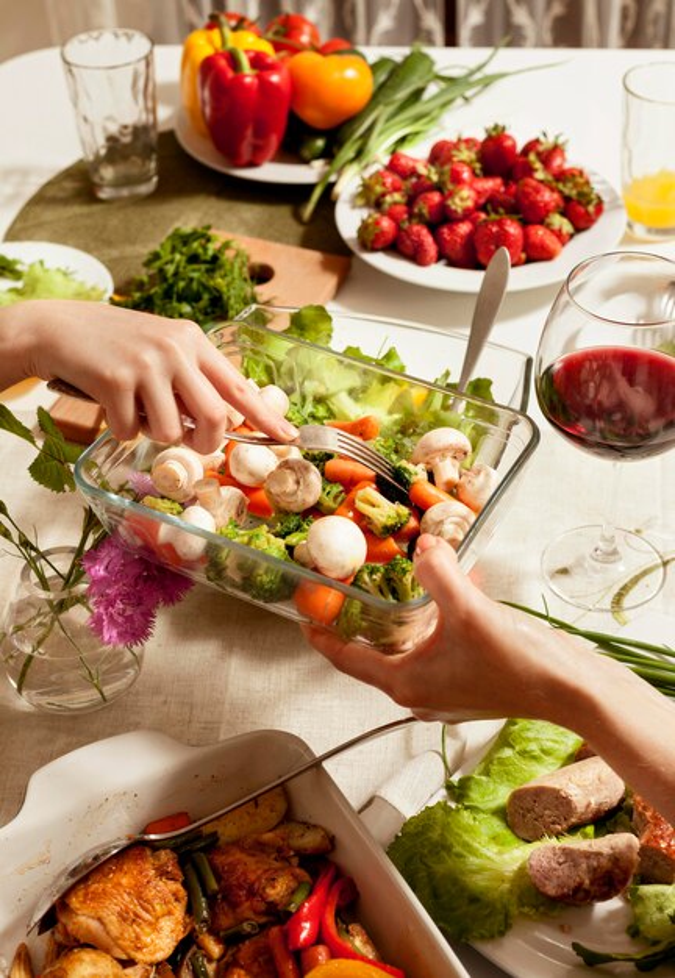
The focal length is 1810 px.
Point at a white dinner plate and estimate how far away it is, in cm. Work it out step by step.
Location: (474, 278)
Endpoints: (352, 250), (621, 238)
Span in pixels = sqrt((621 - 352)^2 + (250 - 238)^2) = 269 px
Actual span ≈ 22.3 cm
Depth = focal length * actual span / span in pixels = 1810 * 22.3 / 269 = 150.0 cm
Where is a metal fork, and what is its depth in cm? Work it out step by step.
Location: (327, 444)
Endpoints: (225, 431), (392, 466)
Span in pixels = sqrt((392 - 225)^2 + (466 - 431)^2) = 171 px
Actual span ≈ 11.0 cm
Depth = focal length * actual span / span in pixels = 1810 * 11.0 / 171 = 116.4 cm
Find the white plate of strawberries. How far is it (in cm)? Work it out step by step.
Location: (480, 213)
Endpoints: (336, 216), (624, 210)
Span in pixels = sqrt((624 - 336)^2 + (216 - 210)^2) = 288 px
Actual span ≈ 24.1 cm
Depth = focal length * actual span / span in pixels = 1810 * 24.1 / 288 = 151.5 cm
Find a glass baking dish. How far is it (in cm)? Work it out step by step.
Location: (257, 566)
Endpoints: (107, 528), (525, 394)
Span in pixels = sqrt((525 - 107)^2 + (528 - 394)^2) = 439 px
Actual span ≈ 28.3 cm
Depth = focal length * actual span / span in pixels = 1810 * 28.3 / 439 = 116.7 cm
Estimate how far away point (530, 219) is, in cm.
150.7
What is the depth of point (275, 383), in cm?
125.2
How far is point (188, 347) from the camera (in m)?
1.120
